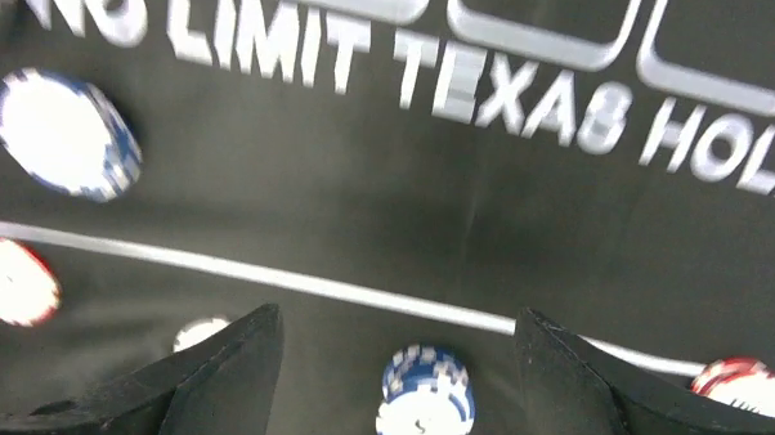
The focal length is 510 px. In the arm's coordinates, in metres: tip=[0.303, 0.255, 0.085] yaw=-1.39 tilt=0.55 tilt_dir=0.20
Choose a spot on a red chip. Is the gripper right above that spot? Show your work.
Red chip: pixel (30, 288)
Going straight down, the gripper lands at: (403, 241)
Error right in the image ≈ -0.173 m
Error up in the image ≈ -0.024 m
Image right, in the arm's axes = (cos(yaw), sin(yaw)) = (cos(-1.39), sin(-1.39)) = (0.180, -0.984)
Image up, in the arm's axes = (-sin(yaw), cos(yaw)) = (0.984, 0.180)
Move = error right * image right + error up * image up = -0.173 * (0.180, -0.984) + (-0.024) * (0.984, 0.180) = (-0.055, 0.166) m
New position = tip + move = (0.303, 0.255) + (-0.055, 0.166) = (0.248, 0.421) m
Length of the move = sqrt((-0.055)^2 + 0.166^2) = 0.175 m
Lined up (within 0.02 m)? 0.175 >= 0.02, so no
